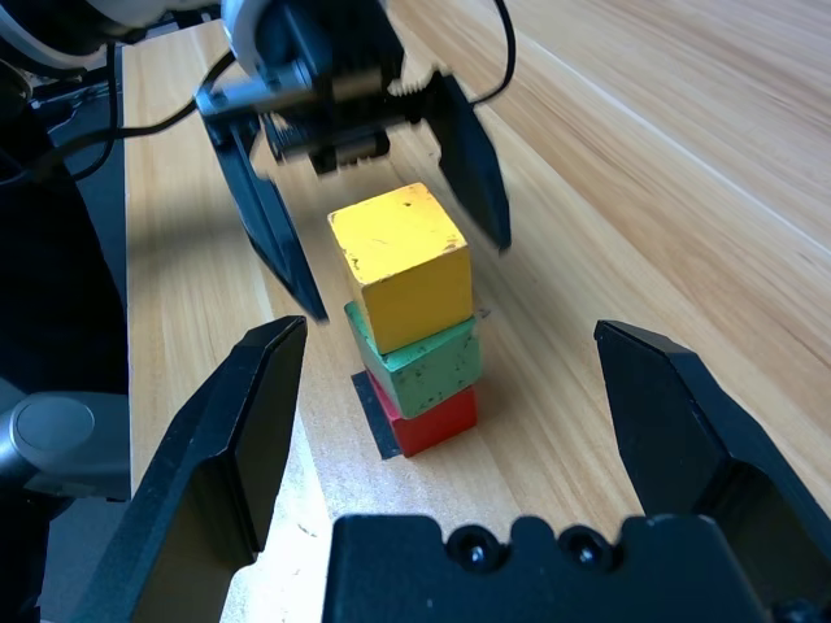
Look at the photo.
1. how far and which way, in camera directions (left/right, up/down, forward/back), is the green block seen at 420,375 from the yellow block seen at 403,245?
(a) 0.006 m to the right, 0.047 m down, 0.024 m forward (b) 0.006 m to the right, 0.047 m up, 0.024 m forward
(a) 0.006 m to the right, 0.047 m down, 0.024 m forward
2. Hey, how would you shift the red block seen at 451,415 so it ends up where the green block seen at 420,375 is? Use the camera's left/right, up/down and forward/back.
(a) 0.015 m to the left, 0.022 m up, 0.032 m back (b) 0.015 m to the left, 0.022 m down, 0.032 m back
(a) 0.015 m to the left, 0.022 m up, 0.032 m back
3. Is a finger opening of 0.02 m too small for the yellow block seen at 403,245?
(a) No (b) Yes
(b) Yes
